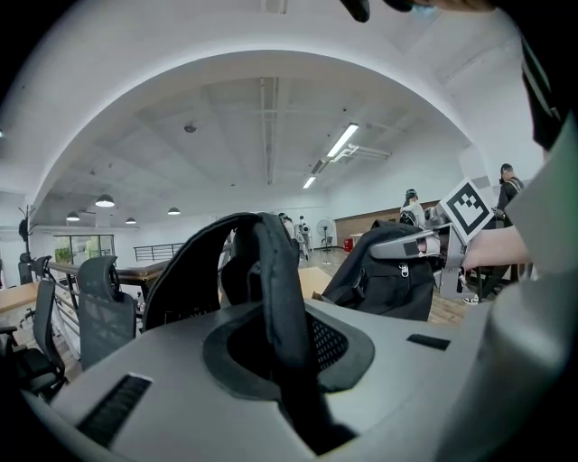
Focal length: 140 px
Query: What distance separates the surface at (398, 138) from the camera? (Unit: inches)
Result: 95.1in.
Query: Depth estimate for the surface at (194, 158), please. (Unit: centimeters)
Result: 345.3cm.
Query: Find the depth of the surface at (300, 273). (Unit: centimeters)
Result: 111.8cm.
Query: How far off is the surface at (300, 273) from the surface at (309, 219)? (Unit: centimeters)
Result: 522.4cm.
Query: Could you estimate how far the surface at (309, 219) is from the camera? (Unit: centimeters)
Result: 618.8cm.
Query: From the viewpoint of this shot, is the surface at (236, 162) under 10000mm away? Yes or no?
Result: Yes.
